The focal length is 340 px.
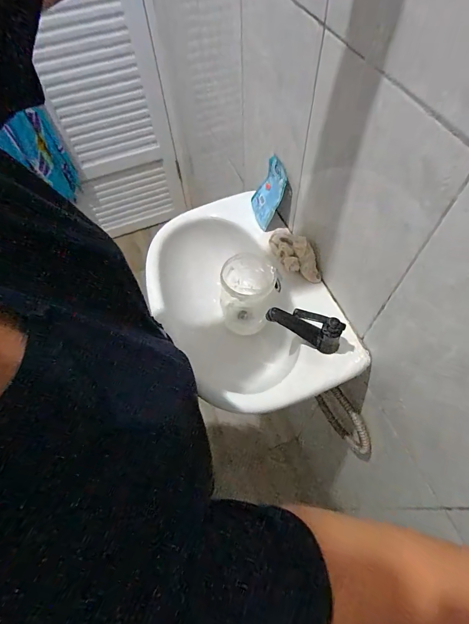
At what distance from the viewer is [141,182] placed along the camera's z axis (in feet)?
5.17

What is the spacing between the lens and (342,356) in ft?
1.73

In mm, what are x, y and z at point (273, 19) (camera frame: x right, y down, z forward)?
(53, -399, 463)

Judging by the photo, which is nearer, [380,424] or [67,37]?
[380,424]

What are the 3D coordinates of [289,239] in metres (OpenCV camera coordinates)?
(0.095, -0.125, 0.588)

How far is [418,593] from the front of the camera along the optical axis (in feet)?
0.78

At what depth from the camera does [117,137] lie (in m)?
1.38

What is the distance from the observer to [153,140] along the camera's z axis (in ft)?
4.72

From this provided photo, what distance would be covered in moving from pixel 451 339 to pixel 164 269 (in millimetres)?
534

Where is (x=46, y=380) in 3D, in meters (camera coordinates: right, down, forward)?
(-0.157, 0.057, 0.283)

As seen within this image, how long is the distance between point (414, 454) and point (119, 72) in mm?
1444

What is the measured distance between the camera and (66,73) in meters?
1.15

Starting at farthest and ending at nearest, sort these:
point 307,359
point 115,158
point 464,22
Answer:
point 115,158, point 307,359, point 464,22

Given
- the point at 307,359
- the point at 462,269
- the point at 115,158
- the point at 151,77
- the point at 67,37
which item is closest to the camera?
the point at 462,269

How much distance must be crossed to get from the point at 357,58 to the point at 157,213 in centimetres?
149.2

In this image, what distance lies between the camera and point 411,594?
0.780ft

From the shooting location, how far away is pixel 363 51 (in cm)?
33.4

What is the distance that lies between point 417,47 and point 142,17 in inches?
47.66

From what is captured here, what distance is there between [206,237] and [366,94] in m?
0.41

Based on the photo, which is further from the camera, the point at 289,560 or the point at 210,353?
the point at 210,353

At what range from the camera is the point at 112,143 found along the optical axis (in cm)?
139.7

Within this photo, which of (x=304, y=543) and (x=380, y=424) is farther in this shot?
(x=380, y=424)

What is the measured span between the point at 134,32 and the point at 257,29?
0.89 m
